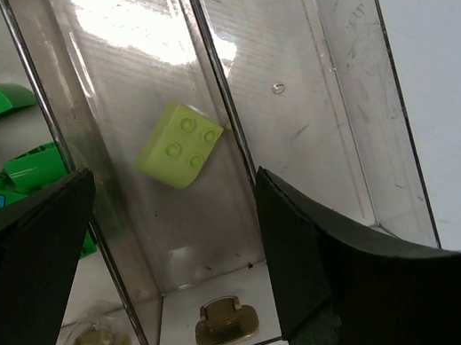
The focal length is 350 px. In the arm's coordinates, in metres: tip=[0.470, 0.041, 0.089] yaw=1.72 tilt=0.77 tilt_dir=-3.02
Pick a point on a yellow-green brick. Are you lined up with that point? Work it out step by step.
Yellow-green brick: at (183, 137)
Going straight down, the gripper lands at: (175, 156)
Error right in the picture ≈ 0.005 m
Error up in the picture ≈ 0.010 m
Picture right, in the arm's axes = (cos(yaw), sin(yaw)) = (cos(1.72), sin(1.72)) = (-0.149, 0.989)
Picture up, in the arm's axes = (-sin(yaw), cos(yaw)) = (-0.989, -0.149)
Move = error right × picture right + error up × picture up = 0.005 × (-0.149, 0.989) + 0.010 × (-0.989, -0.149) = (-0.011, 0.003) m
Target = tip + move = (0.470, 0.041) + (-0.011, 0.003) = (0.459, 0.044) m
Length of the move = √((-0.011)² + 0.003²) = 0.011 m
Lined up (within 0.02 m)? 0.011 < 0.02, so yes
